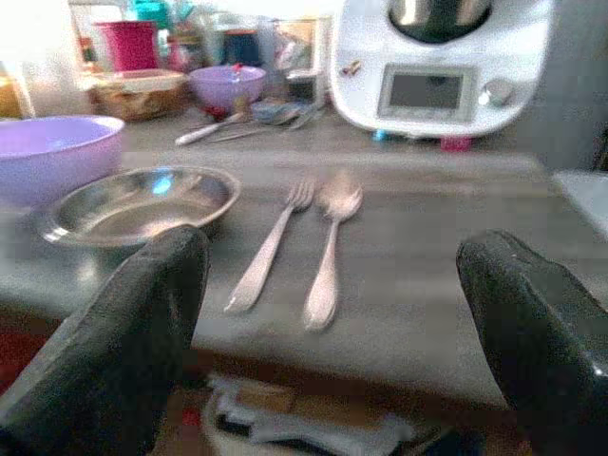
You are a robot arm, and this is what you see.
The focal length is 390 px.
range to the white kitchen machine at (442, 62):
517 millimetres.
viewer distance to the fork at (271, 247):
272 millimetres.
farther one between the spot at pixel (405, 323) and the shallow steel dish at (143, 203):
The shallow steel dish at (143, 203).
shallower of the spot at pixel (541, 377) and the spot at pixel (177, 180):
The spot at pixel (541, 377).
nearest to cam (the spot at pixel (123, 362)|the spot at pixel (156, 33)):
The spot at pixel (123, 362).
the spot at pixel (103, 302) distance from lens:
64 millimetres.
